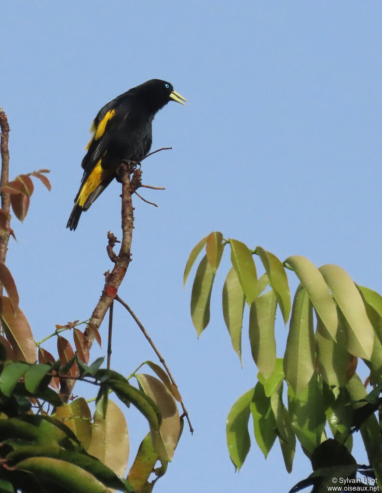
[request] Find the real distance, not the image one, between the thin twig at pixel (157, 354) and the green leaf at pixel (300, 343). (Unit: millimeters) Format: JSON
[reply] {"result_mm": 227}
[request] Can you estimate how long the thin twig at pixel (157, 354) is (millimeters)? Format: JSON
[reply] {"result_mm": 237}
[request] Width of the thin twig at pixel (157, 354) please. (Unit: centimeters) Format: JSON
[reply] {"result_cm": 0.5}
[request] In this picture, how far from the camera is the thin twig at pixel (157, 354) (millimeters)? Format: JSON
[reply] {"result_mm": 1533}
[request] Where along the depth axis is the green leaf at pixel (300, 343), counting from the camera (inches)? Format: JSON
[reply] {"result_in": 56.6}
